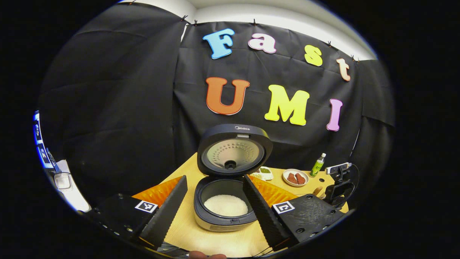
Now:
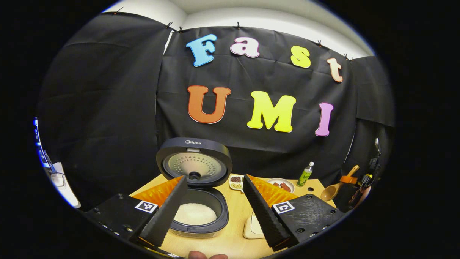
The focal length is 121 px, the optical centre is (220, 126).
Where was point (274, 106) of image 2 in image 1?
[290, 100]
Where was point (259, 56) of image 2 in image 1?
[275, 52]
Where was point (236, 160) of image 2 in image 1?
hidden
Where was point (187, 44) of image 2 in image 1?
[204, 37]
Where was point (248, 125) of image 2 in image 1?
[266, 117]
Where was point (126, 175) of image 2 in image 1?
[139, 169]
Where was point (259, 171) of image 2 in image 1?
[277, 162]
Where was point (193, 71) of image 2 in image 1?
[211, 64]
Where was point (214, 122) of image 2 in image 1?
[233, 113]
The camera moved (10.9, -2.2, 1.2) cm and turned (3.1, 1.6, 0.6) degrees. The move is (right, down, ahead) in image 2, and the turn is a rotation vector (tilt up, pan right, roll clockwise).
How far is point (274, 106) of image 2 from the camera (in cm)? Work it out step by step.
Same point in image 1: (290, 100)
Lens distortion: too large to triangulate
Estimated depth: about 77.2 cm
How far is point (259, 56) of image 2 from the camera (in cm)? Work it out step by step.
Same point in image 1: (275, 52)
Lens distortion: too large to triangulate
Estimated depth: about 71.5 cm
